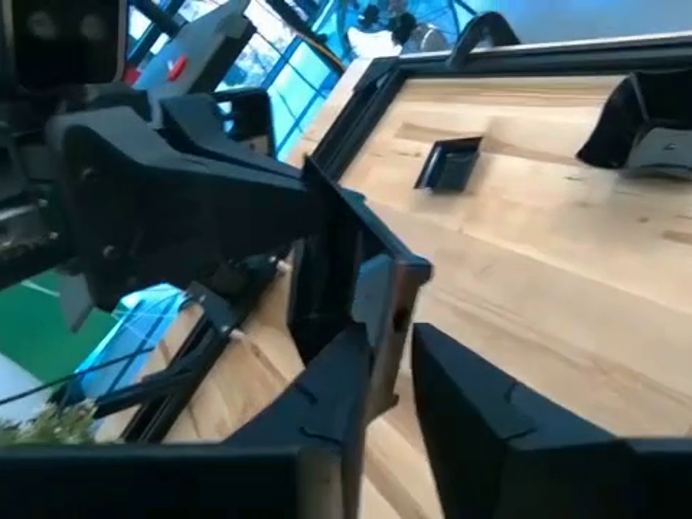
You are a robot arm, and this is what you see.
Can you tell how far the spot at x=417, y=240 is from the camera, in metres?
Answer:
0.476 metres
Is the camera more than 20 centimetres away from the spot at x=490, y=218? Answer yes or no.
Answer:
yes
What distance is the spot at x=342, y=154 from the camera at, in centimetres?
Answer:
64.1 centimetres
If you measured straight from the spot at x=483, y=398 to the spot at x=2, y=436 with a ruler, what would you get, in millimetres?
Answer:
533 millimetres
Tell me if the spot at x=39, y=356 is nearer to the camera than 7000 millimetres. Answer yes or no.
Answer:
yes
